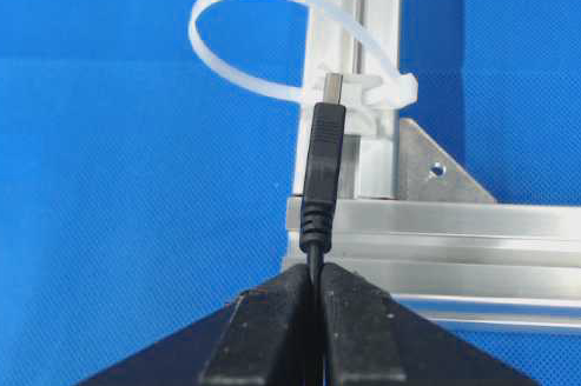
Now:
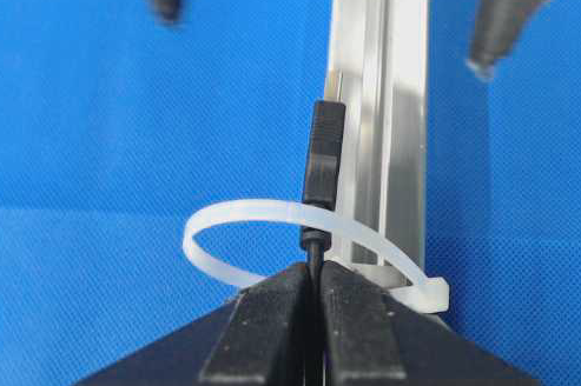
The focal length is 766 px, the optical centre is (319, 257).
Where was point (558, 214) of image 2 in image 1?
[523, 52]
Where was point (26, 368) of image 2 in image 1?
[61, 188]
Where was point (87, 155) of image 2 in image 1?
[110, 16]
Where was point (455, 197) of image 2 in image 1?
[433, 40]
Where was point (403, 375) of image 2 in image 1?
on the gripper
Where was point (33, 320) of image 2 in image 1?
[66, 149]
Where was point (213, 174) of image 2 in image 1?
[220, 28]
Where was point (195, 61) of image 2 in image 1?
out of view
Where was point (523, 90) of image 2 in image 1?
out of view
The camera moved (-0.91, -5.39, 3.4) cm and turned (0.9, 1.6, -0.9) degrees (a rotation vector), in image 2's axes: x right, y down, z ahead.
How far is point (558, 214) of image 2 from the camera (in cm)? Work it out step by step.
Match in image 1: (523, 52)
Lens distortion: small
With the camera's turn undone = (523, 52) rotated by (-0.9, -1.6, 0.9) degrees = (503, 69)
Parallax in y = 69 - 214 = -145 px
Pixels from centre = 69 - 257 = -188 px
Depth = (focal length * move down - pixels from centre * move ahead) / parallax = (766 * (-5.39) - (-188) * 3.4) / (-145) = (-4128.74 - (-639.2)) / (-145) = -3489.54 / (-145) = 24.1 cm
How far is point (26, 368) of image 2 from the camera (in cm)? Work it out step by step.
Match in image 1: (61, 188)
Lens distortion: small
With the camera's turn undone = (61, 188) rotated by (-0.9, -1.6, 0.9) degrees = (38, 195)
Parallax in y = 195 - 368 = -173 px
Pixels from centre = 195 - 257 = -62 px
Depth = (focal length * move down - pixels from centre * move ahead) / parallax = (766 * (-5.39) - (-62) * 3.4) / (-173) = (-4128.74 - (-210.8)) / (-173) = -3917.94 / (-173) = 22.6 cm
